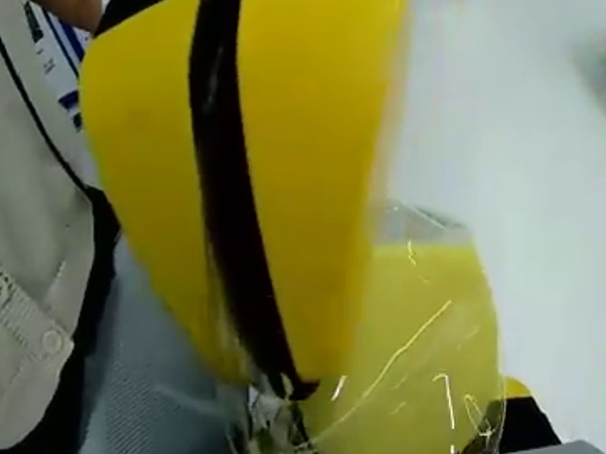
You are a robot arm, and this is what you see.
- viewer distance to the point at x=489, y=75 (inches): 21
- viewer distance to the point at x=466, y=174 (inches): 17
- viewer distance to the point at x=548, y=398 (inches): 10
